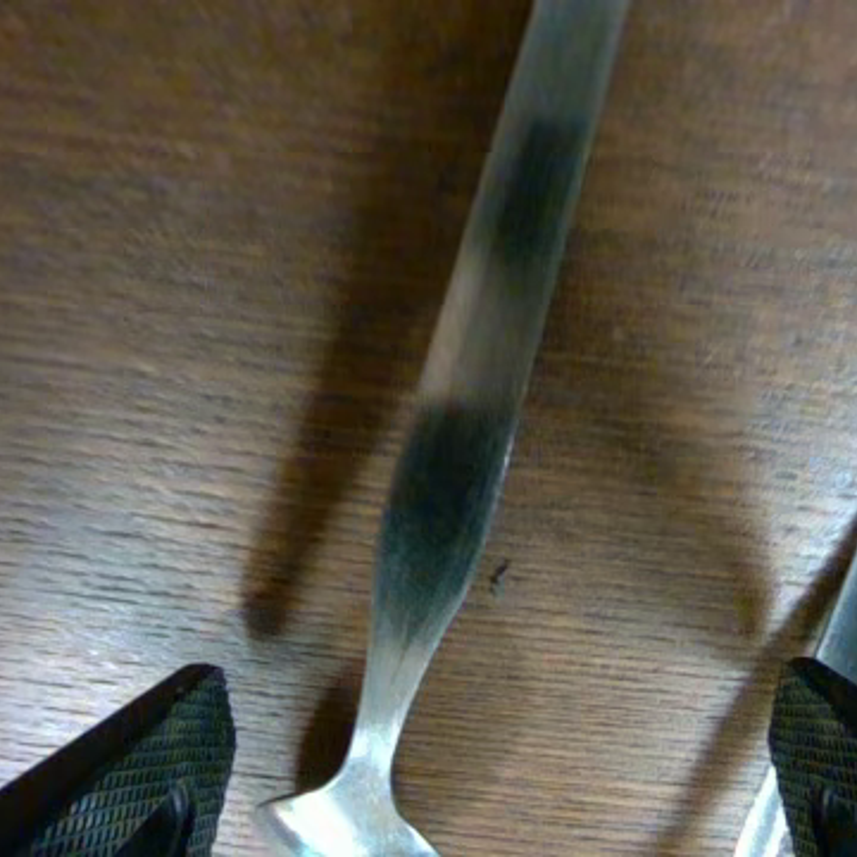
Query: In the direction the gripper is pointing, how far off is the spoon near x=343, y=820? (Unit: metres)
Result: 0.005m
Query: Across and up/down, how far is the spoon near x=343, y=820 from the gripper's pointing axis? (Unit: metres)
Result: 0.023m left, 0.029m down
